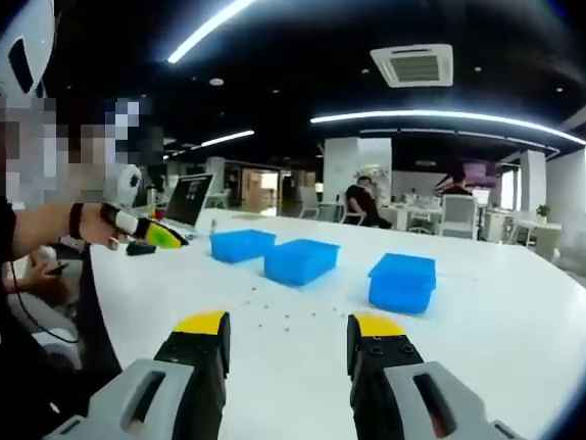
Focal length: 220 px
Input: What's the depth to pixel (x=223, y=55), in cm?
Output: That's 195.0cm.
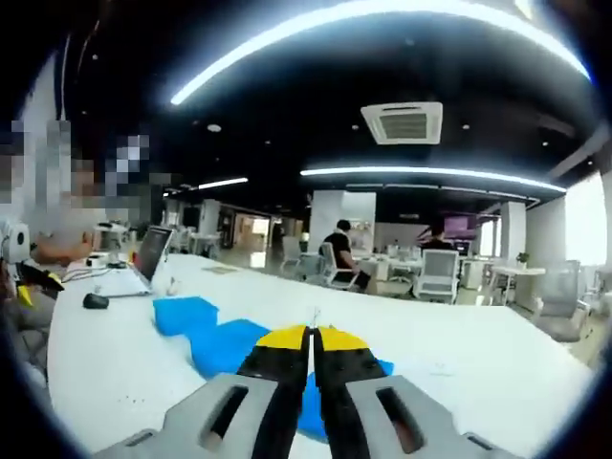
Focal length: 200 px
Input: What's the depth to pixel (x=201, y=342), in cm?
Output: That's 31.5cm.
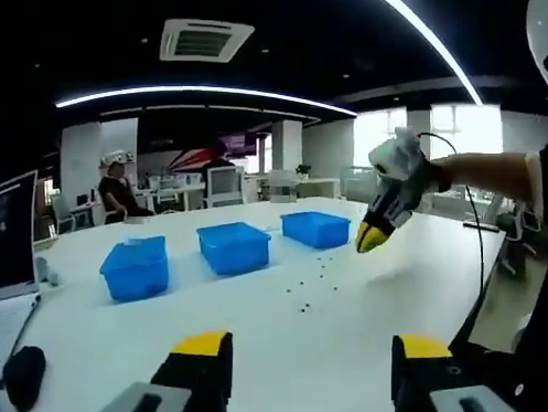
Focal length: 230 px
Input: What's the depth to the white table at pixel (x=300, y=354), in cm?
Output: That's 19.8cm.
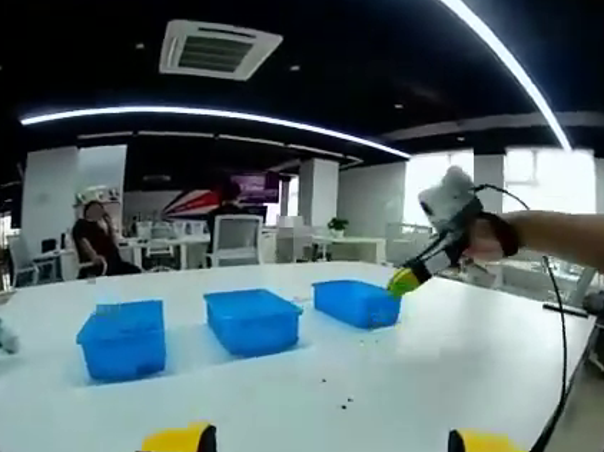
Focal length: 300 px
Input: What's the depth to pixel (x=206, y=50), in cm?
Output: That's 216.1cm.
